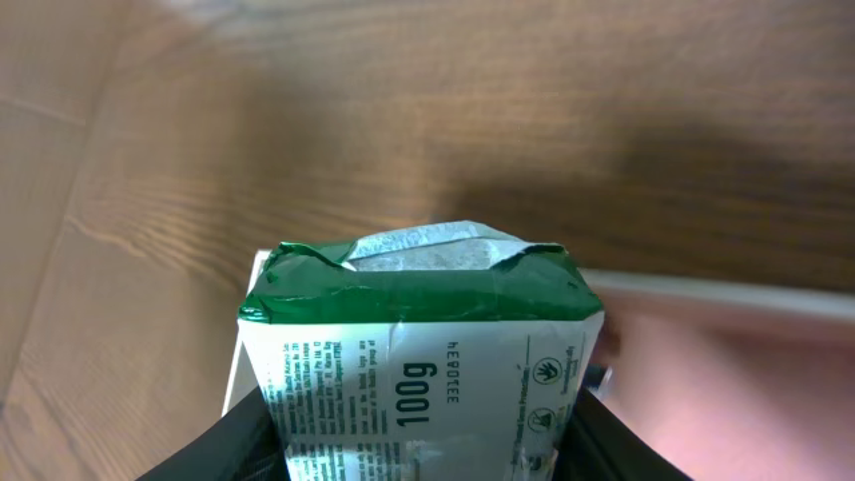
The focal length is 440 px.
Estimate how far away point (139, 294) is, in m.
0.395
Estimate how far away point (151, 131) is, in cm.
45.9
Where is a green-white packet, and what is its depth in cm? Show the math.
Pixel: (420, 328)
Endpoints: (247, 351), (591, 351)
Size in pixels = 591 - 247 = 344 px
True size ≈ 5.1 cm
Distance from the camera = focal length · true size / size in pixels = 440 · 5.1 / 344 = 6.5 cm
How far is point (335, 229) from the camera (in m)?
0.261
